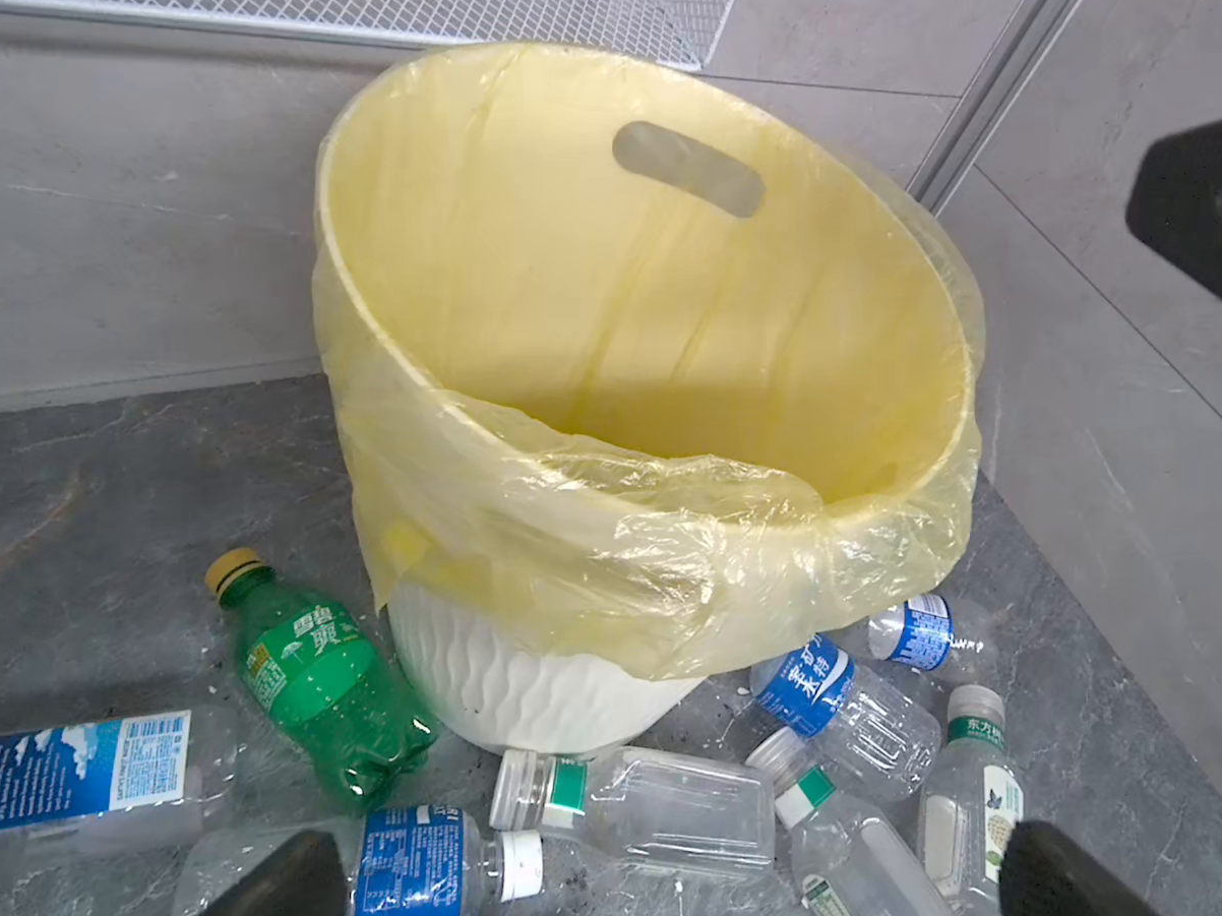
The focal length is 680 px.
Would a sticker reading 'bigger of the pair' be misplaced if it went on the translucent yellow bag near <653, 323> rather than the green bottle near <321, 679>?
no
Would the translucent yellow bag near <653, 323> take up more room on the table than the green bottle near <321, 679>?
yes
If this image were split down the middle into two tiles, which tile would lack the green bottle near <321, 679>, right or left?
right
